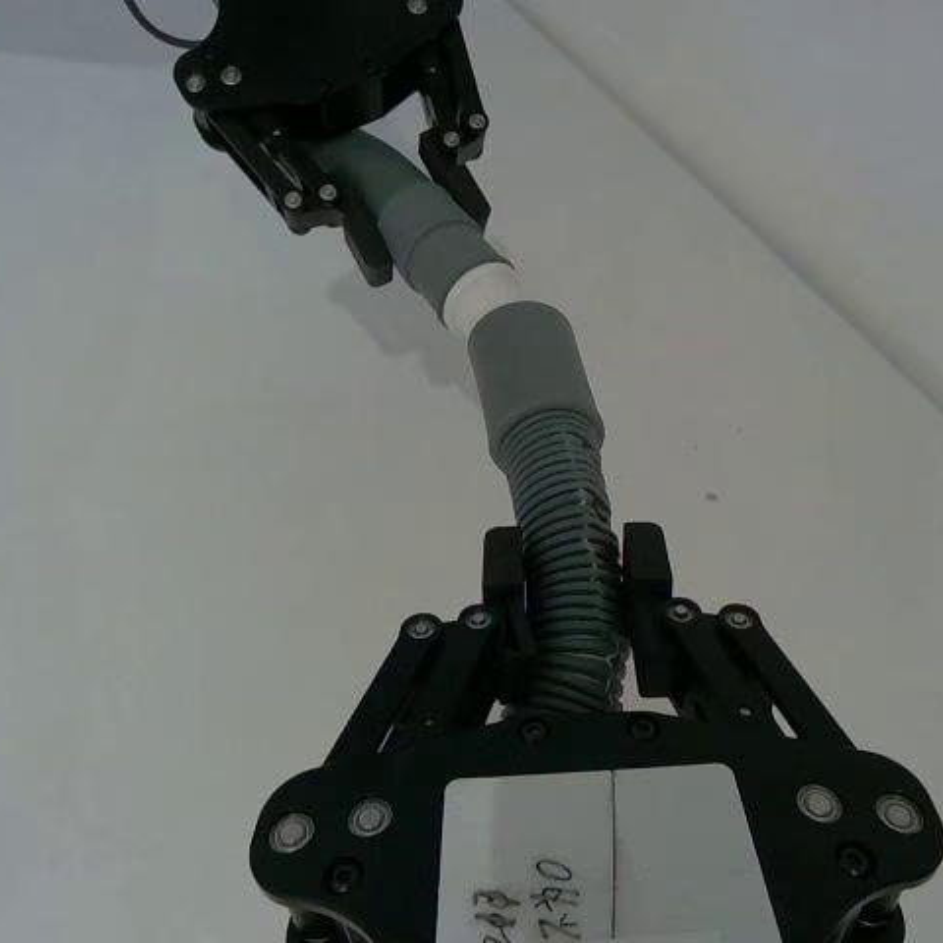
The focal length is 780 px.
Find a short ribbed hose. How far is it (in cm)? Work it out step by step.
Location: (551, 456)
Endpoints: (528, 565), (618, 556)
Span in pixels = √((618 − 528)² + (565 − 556)²) = 90 px
True span ≈ 1.9 cm
Depth = focal length × true span / span in pixels = 780 × 1.9 / 90 = 16.5 cm
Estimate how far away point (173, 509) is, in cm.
28.0
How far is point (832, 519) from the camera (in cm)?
30.9
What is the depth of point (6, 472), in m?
0.28
